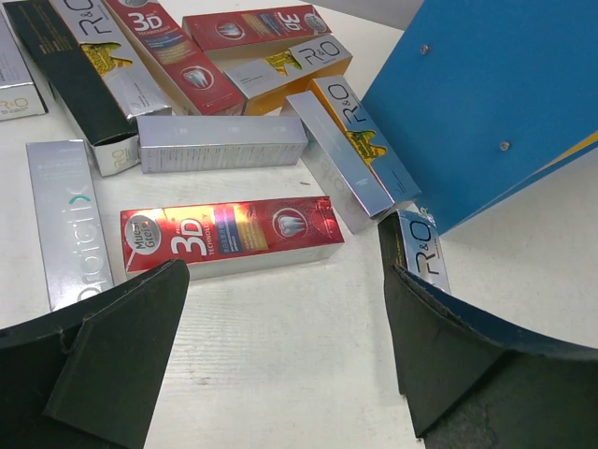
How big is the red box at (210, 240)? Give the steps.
Physical size ≈ 19.3 cm
Endpoints: (122, 247), (340, 231)
Size in pixels = √((340 - 122)² + (247 - 231)²) = 219 px
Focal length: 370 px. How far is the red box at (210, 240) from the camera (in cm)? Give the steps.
Distance from the camera = focal length · physical size / size in pixels = 370 · 19.3 / 219 = 32.6 cm
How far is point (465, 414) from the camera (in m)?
0.078
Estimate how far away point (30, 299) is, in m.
0.285
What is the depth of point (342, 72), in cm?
50.8
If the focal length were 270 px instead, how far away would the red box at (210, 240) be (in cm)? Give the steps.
Distance from the camera = focal length · physical size / size in pixels = 270 · 19.3 / 219 = 23.8 cm
